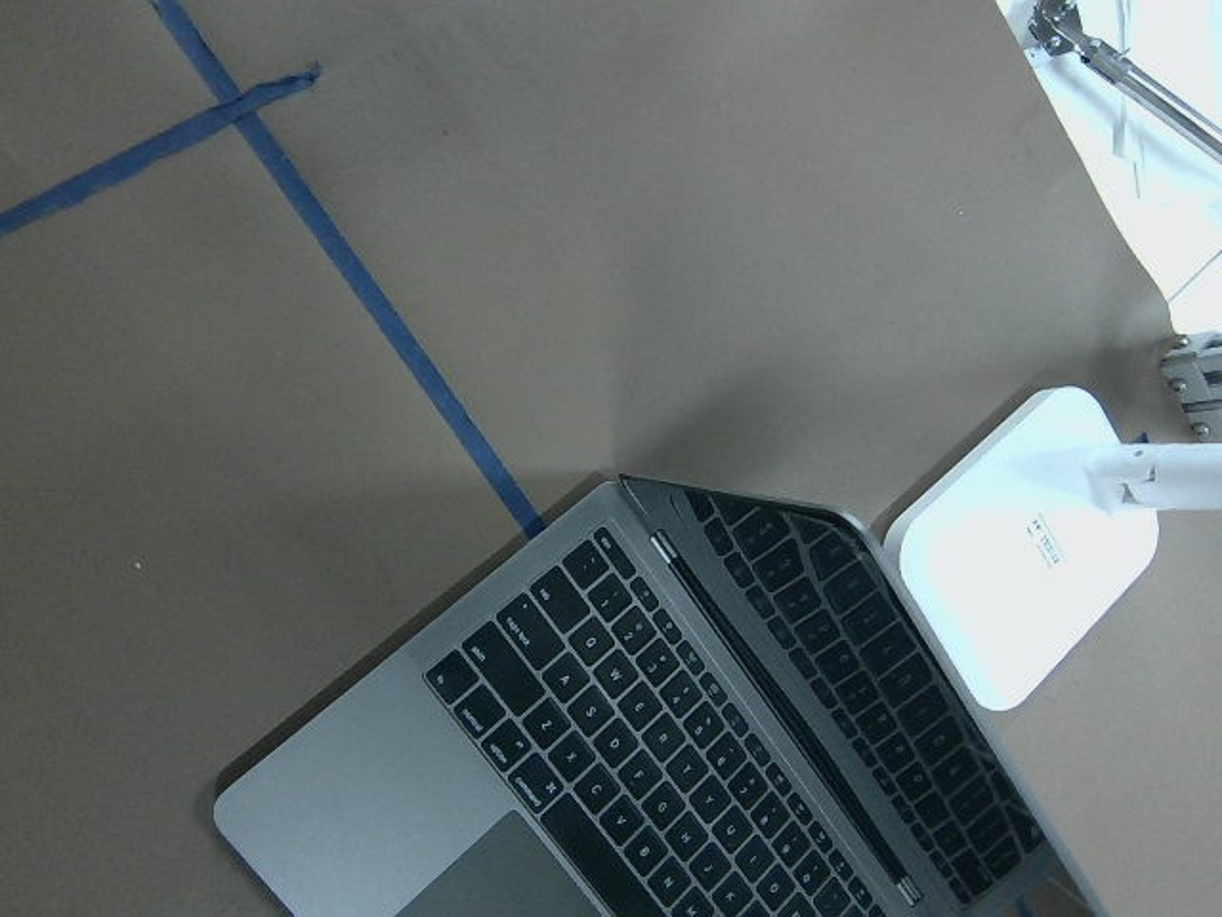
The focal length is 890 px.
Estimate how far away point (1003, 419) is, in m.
0.501
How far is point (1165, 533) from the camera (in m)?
0.543
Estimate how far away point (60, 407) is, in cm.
33.2
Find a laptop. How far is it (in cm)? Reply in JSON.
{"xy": [690, 711], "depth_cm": 41.4}
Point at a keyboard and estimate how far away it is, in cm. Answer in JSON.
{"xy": [583, 696], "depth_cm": 39.5}
